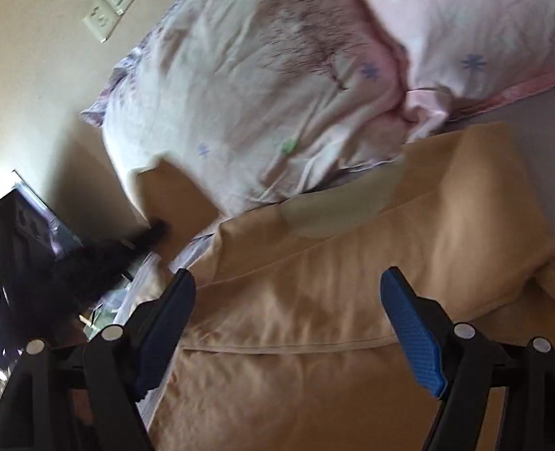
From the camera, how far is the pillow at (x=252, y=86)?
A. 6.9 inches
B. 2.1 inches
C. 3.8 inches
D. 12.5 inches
D

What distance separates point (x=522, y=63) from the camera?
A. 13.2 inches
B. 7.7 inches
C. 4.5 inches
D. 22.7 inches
B

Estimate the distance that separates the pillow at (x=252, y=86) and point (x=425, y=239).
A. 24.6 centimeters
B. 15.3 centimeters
A

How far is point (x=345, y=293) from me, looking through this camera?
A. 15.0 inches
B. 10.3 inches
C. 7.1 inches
B

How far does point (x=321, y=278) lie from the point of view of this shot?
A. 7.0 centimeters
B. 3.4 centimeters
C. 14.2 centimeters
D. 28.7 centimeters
D

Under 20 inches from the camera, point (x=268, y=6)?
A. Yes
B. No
A

